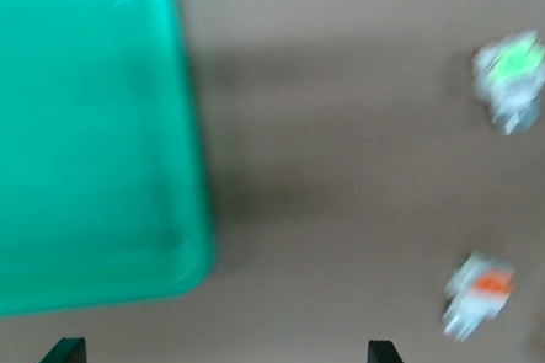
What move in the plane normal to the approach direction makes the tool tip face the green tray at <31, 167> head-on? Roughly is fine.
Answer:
Move 16 cm left and 5 cm up to align with the green tray at <31, 167>.
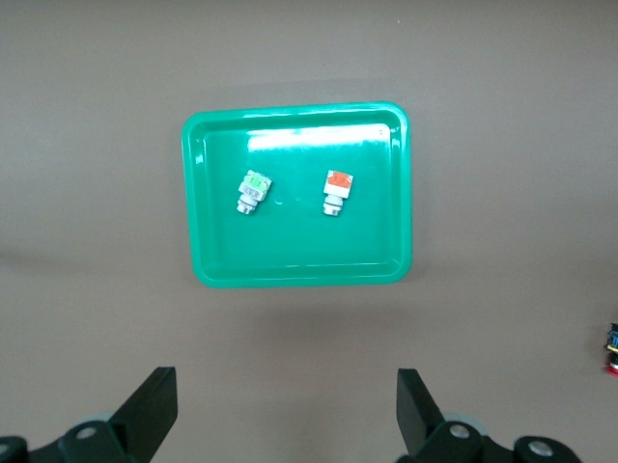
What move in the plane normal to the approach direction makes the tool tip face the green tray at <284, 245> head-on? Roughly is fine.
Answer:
Move 3 cm left and 1 cm up to align with the green tray at <284, 245>.
